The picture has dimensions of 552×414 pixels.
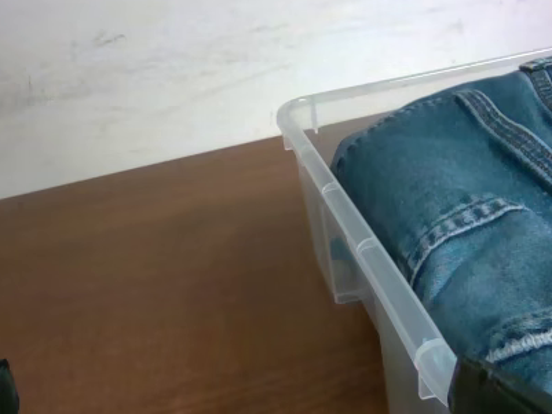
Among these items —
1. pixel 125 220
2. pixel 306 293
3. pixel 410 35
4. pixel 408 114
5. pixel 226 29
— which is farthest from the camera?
pixel 410 35

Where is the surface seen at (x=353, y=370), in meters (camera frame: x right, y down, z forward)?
(0.050, 0.108, 0.294)

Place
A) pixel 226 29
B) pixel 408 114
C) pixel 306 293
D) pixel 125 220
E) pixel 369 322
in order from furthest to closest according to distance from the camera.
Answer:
pixel 226 29, pixel 125 220, pixel 306 293, pixel 369 322, pixel 408 114

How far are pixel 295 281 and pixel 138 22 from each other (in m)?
0.372

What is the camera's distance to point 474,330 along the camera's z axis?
0.151m

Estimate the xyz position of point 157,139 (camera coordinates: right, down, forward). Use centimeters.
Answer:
(-16.3, -9.2, 60.6)

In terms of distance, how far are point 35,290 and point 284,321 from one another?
247 millimetres

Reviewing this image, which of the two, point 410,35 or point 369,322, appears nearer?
point 369,322

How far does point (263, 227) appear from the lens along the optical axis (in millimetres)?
449

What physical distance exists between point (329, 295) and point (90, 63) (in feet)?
1.352

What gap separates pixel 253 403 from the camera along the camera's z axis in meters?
0.281

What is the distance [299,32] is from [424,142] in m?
0.385

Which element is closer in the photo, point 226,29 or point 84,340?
point 84,340

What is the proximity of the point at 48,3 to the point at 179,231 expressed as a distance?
0.310 metres

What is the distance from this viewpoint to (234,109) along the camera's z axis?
61.0cm

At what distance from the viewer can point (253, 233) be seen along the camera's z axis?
1.457 feet

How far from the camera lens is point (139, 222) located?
1.606 ft

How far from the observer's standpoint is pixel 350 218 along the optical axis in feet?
0.679

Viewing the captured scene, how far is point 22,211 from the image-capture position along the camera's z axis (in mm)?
550

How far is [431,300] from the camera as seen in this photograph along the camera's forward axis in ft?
0.571

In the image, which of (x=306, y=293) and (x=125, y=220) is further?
(x=125, y=220)

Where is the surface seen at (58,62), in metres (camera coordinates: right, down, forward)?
(-0.268, -0.178, 0.533)

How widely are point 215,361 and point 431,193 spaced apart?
0.642 feet
